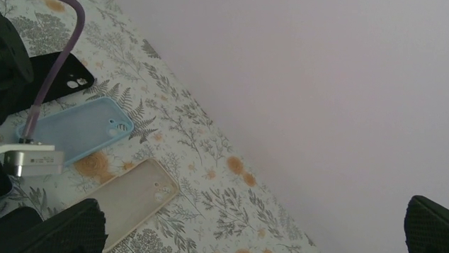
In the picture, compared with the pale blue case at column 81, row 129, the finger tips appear lower.
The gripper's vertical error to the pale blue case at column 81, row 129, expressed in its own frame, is 5.8 inches down.
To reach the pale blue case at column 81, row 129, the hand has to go left.
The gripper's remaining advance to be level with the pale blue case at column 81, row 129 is 12.4 inches.
